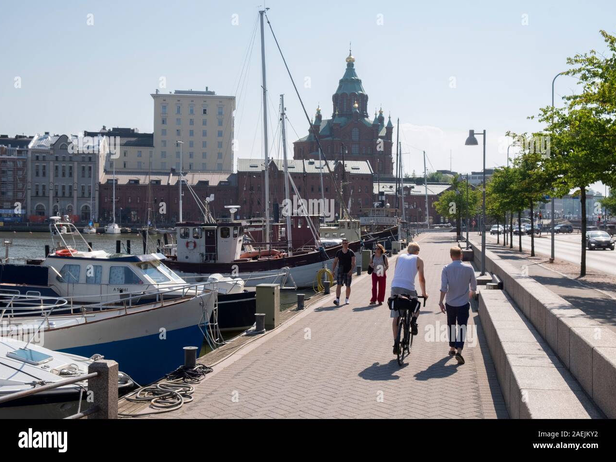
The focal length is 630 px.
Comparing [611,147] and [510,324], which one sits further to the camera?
[611,147]

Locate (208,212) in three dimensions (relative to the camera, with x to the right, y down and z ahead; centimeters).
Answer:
(-494, -90, 3117)

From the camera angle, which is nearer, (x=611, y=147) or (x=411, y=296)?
(x=411, y=296)

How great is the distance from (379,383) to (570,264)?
25.1 meters

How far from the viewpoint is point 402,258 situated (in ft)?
33.9

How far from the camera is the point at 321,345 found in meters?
11.7

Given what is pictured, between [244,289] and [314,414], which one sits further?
[244,289]

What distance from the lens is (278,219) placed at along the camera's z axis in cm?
4056

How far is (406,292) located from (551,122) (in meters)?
17.8

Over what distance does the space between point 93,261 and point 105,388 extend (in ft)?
38.5

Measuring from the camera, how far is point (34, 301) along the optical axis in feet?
55.2

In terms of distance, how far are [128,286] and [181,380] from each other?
8.59m

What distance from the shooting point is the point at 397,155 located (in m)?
71.8

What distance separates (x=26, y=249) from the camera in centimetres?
6689

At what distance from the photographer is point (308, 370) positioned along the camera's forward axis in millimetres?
9695

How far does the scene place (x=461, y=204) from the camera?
73.6 metres

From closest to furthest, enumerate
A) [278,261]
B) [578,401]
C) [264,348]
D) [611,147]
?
[578,401] → [264,348] → [611,147] → [278,261]

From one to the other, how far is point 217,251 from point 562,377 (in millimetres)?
23385

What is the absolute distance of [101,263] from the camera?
17.8m

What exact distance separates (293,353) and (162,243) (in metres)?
33.0

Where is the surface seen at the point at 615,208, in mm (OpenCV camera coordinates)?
(36504, -2669, 74549)

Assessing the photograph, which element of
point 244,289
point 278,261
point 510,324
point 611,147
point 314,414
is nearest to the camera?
point 314,414

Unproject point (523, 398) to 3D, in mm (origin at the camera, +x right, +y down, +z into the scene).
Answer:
(2016, 1566, 5870)
